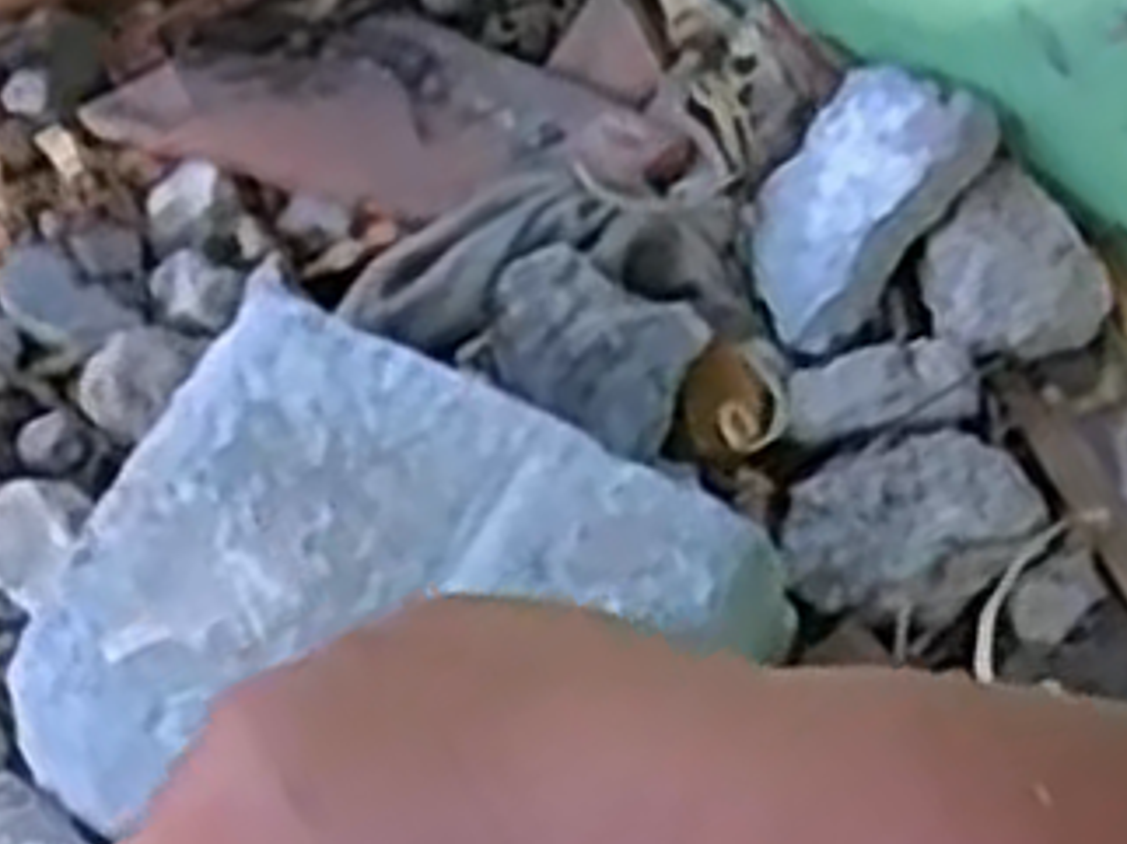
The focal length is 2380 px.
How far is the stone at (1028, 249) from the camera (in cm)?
90.3
